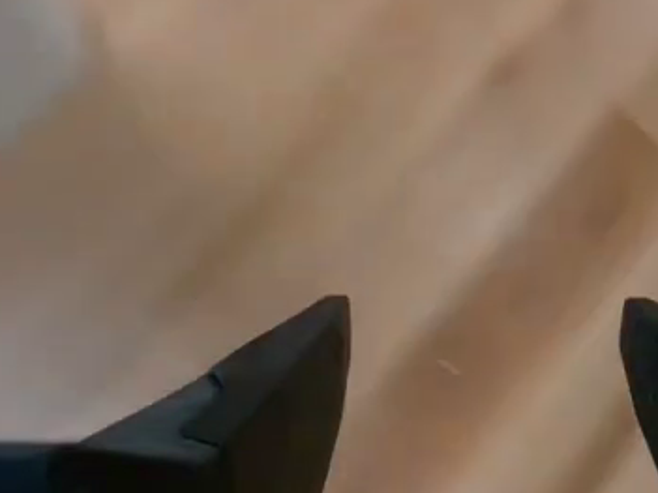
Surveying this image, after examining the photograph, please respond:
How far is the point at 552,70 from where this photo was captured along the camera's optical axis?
216 millimetres

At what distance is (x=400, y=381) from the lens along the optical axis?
0.204 metres

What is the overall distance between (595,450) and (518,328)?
5.2 cm

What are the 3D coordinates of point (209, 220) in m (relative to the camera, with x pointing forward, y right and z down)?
(0.205, -0.037, -0.009)

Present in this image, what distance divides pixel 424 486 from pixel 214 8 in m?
0.175

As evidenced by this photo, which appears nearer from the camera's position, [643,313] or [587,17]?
[643,313]

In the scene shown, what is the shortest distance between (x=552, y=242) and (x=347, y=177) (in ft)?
0.254

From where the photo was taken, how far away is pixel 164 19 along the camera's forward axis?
0.687 feet

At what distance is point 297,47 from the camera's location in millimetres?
211

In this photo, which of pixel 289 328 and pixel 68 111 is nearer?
pixel 289 328

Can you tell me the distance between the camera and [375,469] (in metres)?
0.202

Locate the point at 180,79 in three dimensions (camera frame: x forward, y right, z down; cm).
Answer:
(20.8, -4.7, -5.5)

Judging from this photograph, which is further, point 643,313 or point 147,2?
point 147,2

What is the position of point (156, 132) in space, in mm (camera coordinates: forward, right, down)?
(206, -54, -37)

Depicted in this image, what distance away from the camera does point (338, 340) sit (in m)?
0.095

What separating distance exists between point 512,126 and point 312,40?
0.077 metres

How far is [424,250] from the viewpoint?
0.684 feet

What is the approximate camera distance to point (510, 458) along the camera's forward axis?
0.204 m

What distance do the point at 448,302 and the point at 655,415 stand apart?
0.121 m

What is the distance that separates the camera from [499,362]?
20.7cm

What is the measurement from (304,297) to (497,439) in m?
0.082
